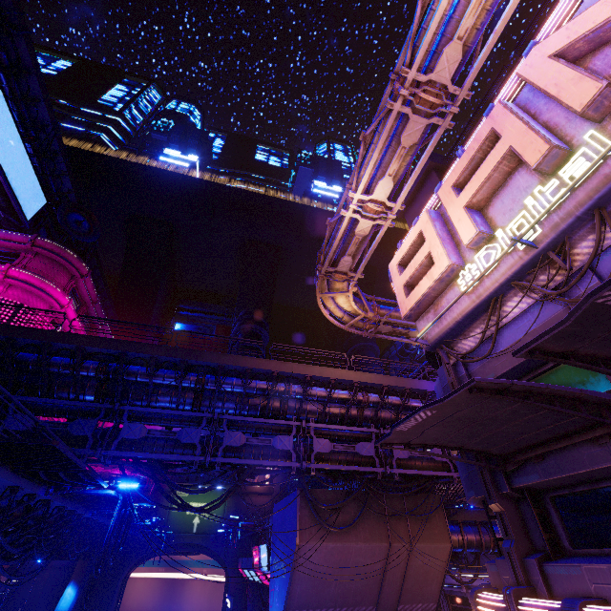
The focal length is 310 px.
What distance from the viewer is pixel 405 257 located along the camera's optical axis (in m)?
13.9

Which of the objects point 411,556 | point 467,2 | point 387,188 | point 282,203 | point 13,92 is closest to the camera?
point 467,2

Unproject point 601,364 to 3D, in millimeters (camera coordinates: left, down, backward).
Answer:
(-4723, 935, -4867)

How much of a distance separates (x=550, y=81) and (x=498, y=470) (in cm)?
1067

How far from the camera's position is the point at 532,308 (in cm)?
923

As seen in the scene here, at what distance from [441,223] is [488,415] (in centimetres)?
788

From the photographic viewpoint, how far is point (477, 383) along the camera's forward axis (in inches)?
217

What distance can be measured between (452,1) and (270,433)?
20.2m

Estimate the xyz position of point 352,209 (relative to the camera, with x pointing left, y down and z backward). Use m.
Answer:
(-2.37, -4.82, -15.35)

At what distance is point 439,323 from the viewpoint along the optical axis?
38.1 feet

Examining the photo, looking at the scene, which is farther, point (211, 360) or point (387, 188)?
point (211, 360)

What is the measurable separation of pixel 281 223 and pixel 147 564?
3011 inches

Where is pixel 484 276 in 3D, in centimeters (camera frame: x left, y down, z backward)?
(-578, -94, -986)

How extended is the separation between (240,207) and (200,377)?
59.4 metres

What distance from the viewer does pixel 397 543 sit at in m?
18.5

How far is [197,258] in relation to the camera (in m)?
75.8

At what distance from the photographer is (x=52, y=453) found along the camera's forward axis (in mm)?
8430

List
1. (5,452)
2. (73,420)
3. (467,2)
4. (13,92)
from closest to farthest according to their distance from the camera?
(5,452)
(467,2)
(73,420)
(13,92)

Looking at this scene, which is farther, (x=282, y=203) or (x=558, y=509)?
(x=282, y=203)

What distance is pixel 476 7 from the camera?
984cm

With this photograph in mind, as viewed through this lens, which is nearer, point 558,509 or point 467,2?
point 558,509

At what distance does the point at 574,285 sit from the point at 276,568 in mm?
23491

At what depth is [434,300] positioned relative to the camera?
12094 millimetres
